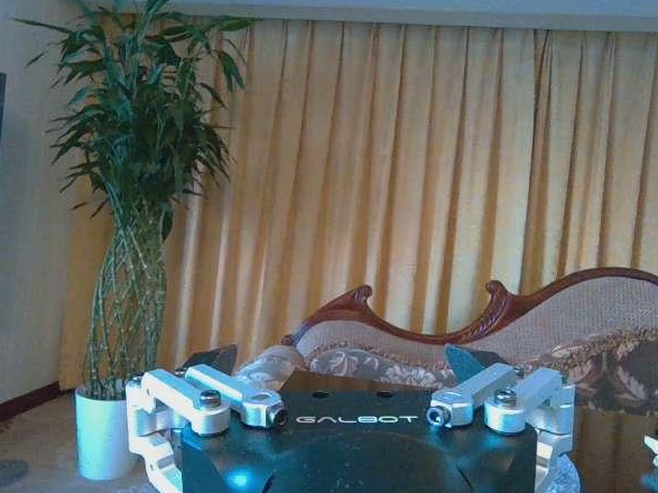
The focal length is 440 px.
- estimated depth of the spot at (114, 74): 5.8 feet
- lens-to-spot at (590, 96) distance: 8.0 feet
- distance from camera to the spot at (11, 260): 7.3 feet
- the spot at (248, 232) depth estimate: 8.4 feet
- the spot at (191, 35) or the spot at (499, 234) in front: the spot at (191, 35)
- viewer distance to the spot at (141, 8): 8.0 feet
